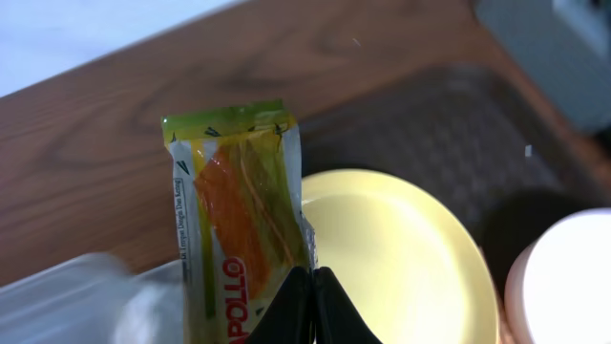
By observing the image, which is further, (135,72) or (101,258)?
(135,72)

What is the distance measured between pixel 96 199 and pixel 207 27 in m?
0.209

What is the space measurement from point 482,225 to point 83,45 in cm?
40.9

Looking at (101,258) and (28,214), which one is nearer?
(101,258)

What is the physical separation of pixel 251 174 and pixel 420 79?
246mm

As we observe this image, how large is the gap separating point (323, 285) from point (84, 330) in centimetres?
25.2

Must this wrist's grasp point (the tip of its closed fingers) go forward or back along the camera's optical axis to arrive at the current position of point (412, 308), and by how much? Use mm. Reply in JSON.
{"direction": "forward", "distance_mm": 127}

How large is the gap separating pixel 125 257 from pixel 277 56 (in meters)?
0.231

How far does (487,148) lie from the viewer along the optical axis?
0.263 meters

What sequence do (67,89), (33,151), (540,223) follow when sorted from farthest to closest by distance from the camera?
(67,89) → (33,151) → (540,223)

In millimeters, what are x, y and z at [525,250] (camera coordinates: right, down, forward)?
(148, 53, 208)

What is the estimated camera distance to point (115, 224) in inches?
10.41

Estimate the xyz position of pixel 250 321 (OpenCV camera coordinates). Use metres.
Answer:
(-0.018, 0.047, 0.098)

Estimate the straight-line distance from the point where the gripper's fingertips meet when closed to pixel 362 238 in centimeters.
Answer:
15.3

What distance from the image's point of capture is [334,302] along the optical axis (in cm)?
6.8

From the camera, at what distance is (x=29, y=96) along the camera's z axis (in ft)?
1.056

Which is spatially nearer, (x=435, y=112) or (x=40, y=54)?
(x=435, y=112)

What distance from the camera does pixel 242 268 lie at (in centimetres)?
9.9

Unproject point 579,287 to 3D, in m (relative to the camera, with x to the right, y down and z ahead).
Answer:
(0.163, 0.068, 0.184)

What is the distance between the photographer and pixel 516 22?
0.279 meters

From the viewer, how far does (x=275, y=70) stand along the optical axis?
310 mm

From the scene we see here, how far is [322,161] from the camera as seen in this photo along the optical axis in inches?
10.64

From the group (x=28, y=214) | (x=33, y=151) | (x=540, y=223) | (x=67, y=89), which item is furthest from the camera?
(x=67, y=89)

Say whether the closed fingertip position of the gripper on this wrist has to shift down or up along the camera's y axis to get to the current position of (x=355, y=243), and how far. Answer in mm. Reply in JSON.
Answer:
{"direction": "down", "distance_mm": 21}

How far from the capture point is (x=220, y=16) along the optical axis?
0.342m

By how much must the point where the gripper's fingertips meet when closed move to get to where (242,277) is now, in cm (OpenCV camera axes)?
(-2.0, 0.0, 0.3)

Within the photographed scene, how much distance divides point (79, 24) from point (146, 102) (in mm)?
94
